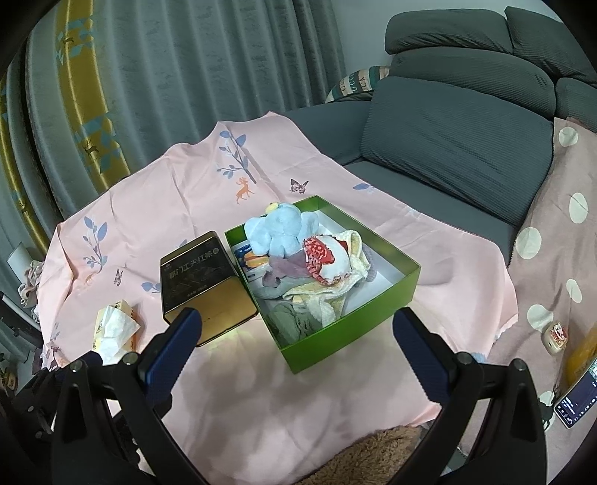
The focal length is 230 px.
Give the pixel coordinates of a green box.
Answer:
(352, 330)

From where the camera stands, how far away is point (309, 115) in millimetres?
785

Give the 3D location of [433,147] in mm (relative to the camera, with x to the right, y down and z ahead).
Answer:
(382, -281, 536)

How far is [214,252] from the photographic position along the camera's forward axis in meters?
0.335

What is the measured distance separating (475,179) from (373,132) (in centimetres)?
40.4

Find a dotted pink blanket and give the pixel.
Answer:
[559,242]

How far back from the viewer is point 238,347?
30.2 cm

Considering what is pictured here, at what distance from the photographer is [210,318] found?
0.990ft

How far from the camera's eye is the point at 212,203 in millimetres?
644

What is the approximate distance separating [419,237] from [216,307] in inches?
15.59

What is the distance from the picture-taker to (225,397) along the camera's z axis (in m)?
0.241

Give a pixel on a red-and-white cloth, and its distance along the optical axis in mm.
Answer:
(322, 256), 280 mm

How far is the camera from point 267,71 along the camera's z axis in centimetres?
95.1

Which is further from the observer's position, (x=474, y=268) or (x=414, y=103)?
(x=414, y=103)

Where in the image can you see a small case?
[555,337]

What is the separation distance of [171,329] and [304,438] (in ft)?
0.716

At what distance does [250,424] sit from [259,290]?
7.73 inches

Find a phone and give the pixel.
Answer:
(577, 396)

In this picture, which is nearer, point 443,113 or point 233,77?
point 443,113

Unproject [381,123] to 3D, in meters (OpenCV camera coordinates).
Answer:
(0.282, -0.422, 0.686)

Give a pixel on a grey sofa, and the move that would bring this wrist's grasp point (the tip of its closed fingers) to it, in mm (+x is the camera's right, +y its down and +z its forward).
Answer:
(459, 130), offset (443, -355, 338)

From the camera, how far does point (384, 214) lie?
50.6cm

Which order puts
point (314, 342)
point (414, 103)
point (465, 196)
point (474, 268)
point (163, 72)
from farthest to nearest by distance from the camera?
point (163, 72) > point (414, 103) > point (465, 196) > point (474, 268) > point (314, 342)
